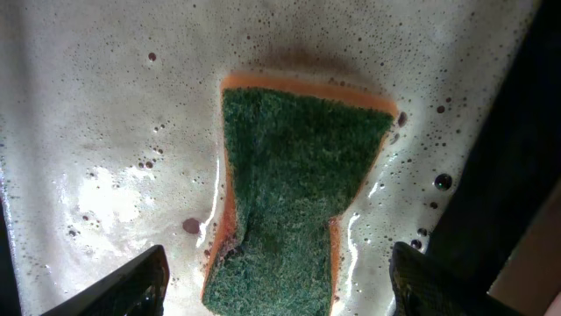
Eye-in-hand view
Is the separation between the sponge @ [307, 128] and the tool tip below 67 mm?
yep
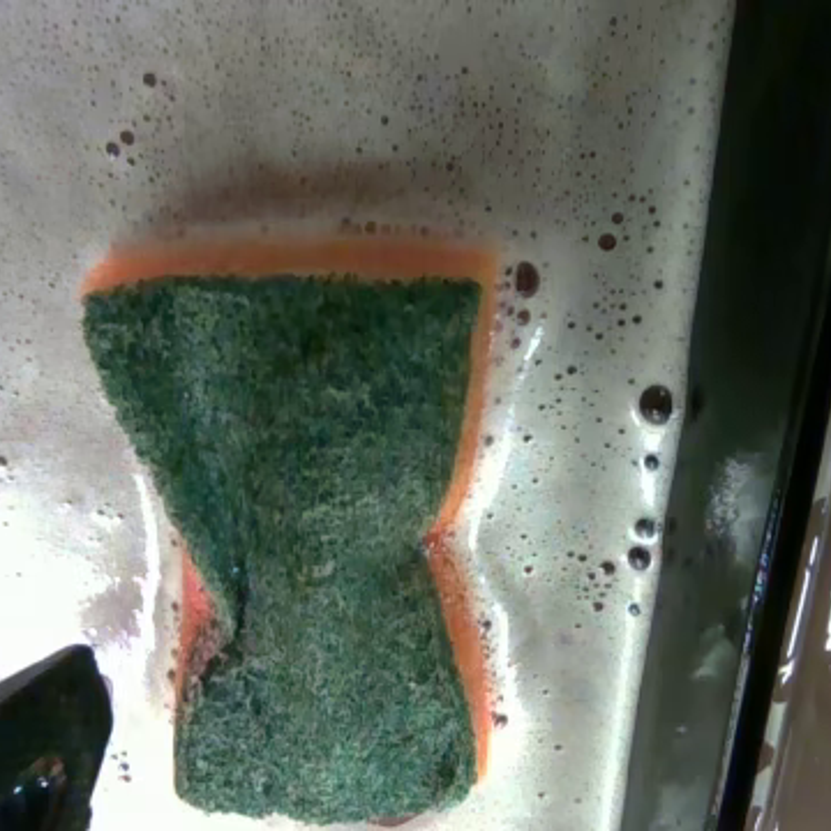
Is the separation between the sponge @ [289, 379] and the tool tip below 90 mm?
yep
